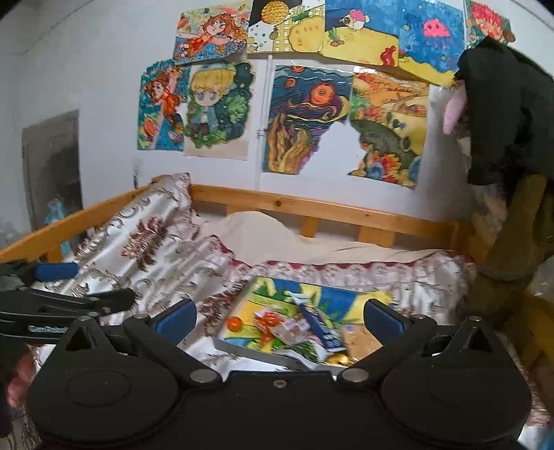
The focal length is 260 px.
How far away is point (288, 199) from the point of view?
807 mm

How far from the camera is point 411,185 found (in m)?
0.761

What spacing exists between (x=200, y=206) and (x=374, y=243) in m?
0.601

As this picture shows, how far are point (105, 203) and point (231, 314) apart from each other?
1.553 ft

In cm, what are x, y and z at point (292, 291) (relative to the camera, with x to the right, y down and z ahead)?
(3.2, 13.3, 65.1)

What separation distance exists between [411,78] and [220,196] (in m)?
0.753

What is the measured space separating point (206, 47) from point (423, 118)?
0.782 m

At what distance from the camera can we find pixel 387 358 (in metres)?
0.062

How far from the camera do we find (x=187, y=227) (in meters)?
0.742

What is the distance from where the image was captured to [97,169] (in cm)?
100.4

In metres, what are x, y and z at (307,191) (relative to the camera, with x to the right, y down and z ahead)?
(0.093, -0.158, 0.847)

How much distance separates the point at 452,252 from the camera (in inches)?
25.45

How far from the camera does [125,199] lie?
0.685m

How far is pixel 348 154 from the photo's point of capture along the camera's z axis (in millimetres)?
775

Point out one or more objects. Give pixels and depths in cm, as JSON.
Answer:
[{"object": "tray", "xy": [243, 349], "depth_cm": 45.2}]

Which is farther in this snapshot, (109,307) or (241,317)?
(241,317)

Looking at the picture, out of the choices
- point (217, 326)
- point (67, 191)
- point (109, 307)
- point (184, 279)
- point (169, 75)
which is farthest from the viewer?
point (67, 191)
